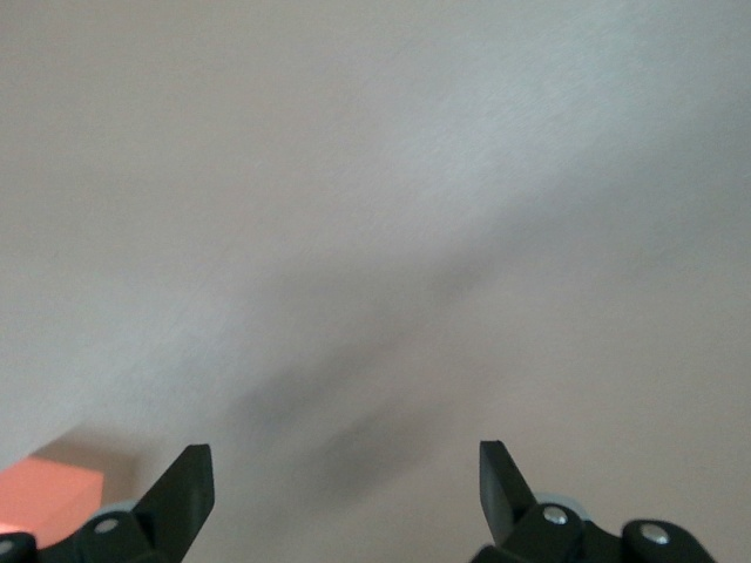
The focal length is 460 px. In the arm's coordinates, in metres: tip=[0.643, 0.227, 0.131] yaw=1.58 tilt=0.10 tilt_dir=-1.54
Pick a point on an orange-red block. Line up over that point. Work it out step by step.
Orange-red block: pixel (48, 497)
Spot straight below the gripper: (381, 349)
Error right in the picture ≈ -0.213 m
Error up in the picture ≈ -0.089 m
Picture right, in the arm's axes = (cos(yaw), sin(yaw)) = (cos(1.58), sin(1.58)) = (-0.009, 1.000)
Picture up, in the arm's axes = (-sin(yaw), cos(yaw)) = (-1.000, -0.009)
Move = error right * picture right + error up * picture up = -0.213 * (-0.009, 1.000) + (-0.089) * (-1.000, -0.009) = (0.091, -0.212) m
Target = tip + move = (0.643, 0.227) + (0.091, -0.212) = (0.734, 0.015) m
Length of the move = sqrt(0.091^2 + (-0.212)^2) = 0.231 m
Already lined up (within 0.02 m)? 0.231 >= 0.02, so no
